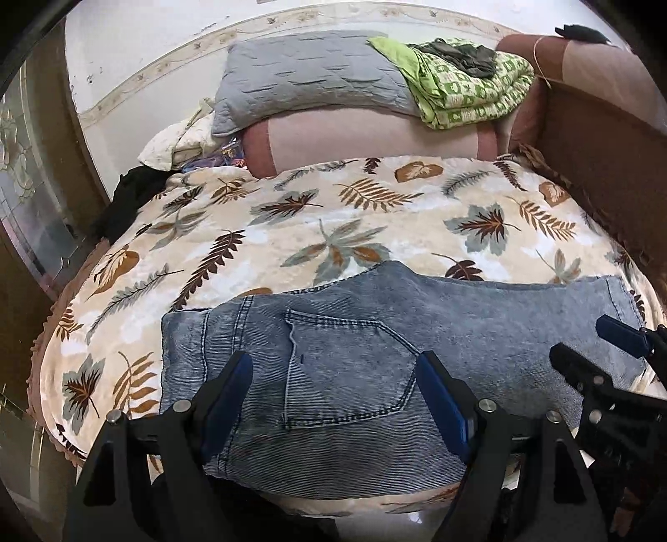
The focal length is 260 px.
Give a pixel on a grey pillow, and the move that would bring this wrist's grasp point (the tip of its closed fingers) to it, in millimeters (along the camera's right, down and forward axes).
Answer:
(309, 79), offset (-62, -587, 385)

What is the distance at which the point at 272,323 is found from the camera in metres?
0.24

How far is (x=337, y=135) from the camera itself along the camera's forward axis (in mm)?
625

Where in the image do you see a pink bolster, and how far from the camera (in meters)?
[367,138], 0.625 meters

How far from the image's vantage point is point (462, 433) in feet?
0.21

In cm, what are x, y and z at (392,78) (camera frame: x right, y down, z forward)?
(16.2, -55.7, 50.2)

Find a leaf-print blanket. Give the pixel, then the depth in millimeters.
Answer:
(334, 217), 445 millimeters

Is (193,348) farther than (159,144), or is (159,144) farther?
(159,144)

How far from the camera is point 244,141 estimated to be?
25.60 inches

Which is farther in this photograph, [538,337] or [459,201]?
[459,201]

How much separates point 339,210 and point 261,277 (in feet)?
0.66

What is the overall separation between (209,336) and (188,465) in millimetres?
195

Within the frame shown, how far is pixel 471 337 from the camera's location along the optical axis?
9.05 inches

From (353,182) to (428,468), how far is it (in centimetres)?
54.5

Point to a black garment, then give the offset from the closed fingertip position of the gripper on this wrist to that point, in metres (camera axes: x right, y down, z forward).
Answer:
(125, 200), offset (-0.644, -0.302, 0.438)

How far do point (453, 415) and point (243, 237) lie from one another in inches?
17.06

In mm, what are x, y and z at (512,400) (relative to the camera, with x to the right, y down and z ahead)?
(172, 108, 180)

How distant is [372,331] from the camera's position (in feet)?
0.82

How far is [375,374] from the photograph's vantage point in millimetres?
214

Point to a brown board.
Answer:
[605,167]

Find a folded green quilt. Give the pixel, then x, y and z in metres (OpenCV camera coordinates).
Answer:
(459, 88), at (0.316, -0.494, 0.433)

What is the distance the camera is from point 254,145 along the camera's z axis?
646 millimetres

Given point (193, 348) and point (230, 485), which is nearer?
point (230, 485)
